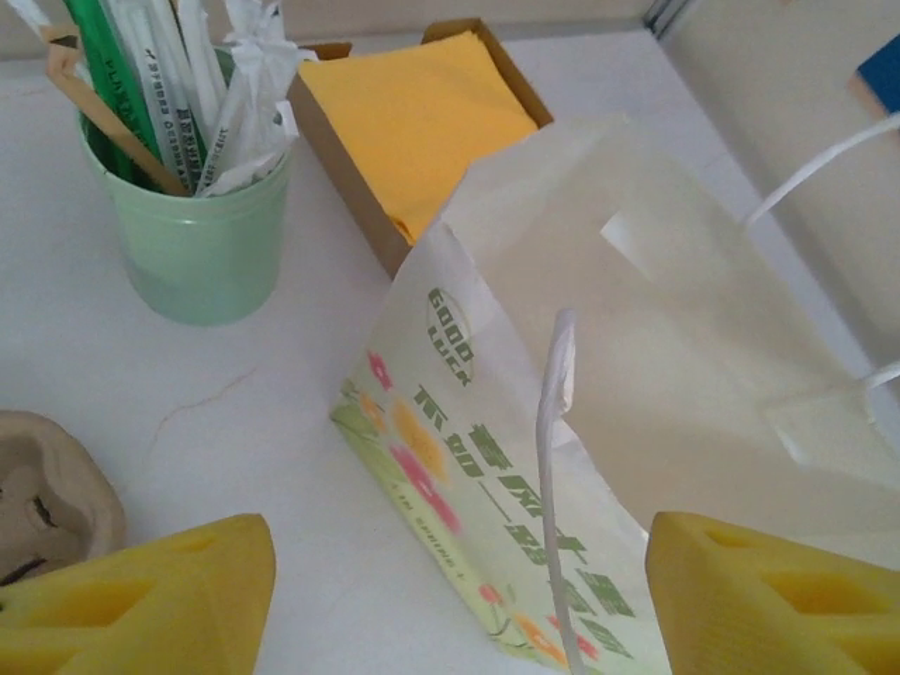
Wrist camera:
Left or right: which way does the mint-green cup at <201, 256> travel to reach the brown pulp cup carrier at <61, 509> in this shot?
left

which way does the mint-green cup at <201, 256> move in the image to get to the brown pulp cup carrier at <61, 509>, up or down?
down

